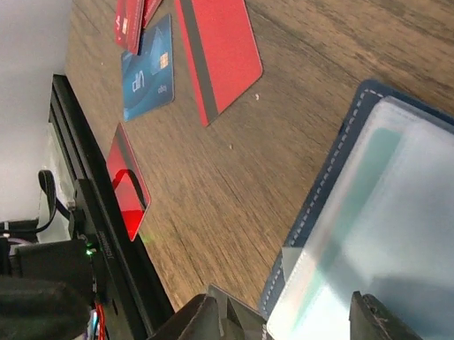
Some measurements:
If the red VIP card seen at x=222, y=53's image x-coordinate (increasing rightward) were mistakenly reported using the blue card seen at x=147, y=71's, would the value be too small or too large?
too small
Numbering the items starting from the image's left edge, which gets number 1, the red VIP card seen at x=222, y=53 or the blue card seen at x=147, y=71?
the blue card
